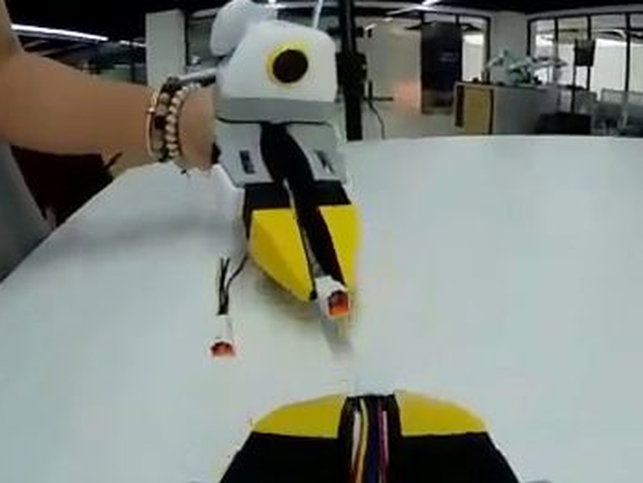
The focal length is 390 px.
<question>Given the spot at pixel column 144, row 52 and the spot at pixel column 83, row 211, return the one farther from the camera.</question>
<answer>The spot at pixel column 144, row 52 is more distant.</answer>
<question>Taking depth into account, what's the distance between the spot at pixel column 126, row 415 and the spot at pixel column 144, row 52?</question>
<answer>About 639.3 cm.</answer>
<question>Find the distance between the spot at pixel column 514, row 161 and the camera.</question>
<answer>Estimated at 48.7 cm.</answer>
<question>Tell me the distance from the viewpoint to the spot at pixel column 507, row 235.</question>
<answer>27.3 cm.</answer>
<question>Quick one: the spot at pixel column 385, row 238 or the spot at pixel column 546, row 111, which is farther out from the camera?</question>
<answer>The spot at pixel column 546, row 111 is the farther one.</answer>
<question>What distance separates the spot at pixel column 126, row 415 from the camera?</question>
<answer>Maybe 13.8 cm.</answer>
